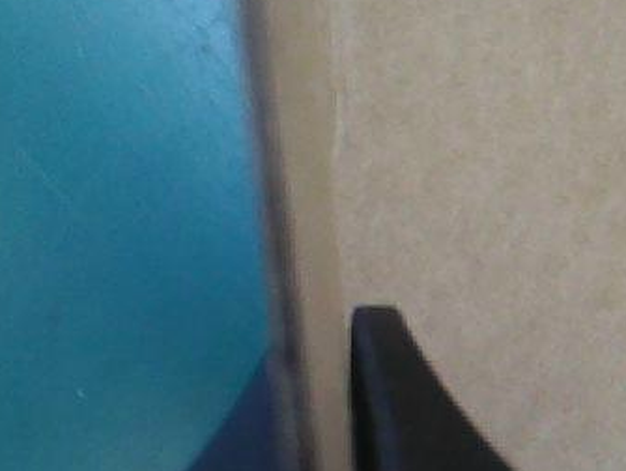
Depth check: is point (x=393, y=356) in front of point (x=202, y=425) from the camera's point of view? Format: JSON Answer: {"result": true}
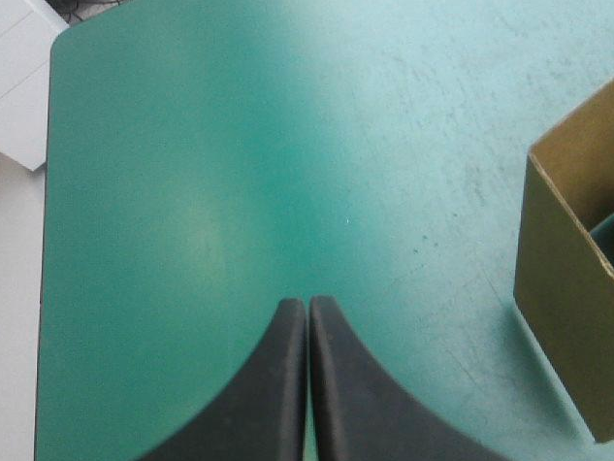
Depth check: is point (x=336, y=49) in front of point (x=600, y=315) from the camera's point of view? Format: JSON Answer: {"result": false}
